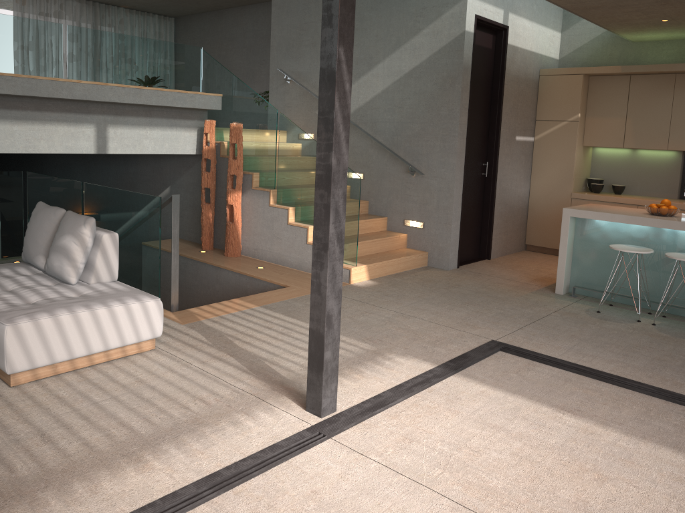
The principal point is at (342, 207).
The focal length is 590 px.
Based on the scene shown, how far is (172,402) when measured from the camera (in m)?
3.33

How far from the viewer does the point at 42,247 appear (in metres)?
4.54

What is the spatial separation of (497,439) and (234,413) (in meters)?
1.41

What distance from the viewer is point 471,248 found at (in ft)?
25.0

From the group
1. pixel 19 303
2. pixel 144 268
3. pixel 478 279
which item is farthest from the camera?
pixel 478 279

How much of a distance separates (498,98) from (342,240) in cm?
498

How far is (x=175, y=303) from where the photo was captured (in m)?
5.07

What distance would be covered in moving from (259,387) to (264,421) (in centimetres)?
42

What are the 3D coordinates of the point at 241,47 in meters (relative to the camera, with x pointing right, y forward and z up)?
(-2.28, 13.40, 3.61)

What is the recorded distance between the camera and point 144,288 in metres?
4.97

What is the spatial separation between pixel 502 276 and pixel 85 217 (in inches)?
178

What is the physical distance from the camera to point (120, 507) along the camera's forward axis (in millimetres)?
2396

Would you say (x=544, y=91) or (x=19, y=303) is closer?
(x=19, y=303)

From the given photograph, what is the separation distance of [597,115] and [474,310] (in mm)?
4020

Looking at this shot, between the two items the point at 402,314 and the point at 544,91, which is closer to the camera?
the point at 402,314

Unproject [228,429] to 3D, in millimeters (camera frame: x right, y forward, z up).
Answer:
(-590, 3060, -1152)

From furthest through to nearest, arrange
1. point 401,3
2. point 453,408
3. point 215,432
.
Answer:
point 401,3
point 453,408
point 215,432

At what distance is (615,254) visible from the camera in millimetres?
5884

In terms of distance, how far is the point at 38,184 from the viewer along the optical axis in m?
6.31

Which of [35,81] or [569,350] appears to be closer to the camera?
[569,350]

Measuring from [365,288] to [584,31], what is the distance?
517 cm

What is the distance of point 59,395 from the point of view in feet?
11.0

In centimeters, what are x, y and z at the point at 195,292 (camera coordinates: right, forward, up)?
(-176, 708, -102)
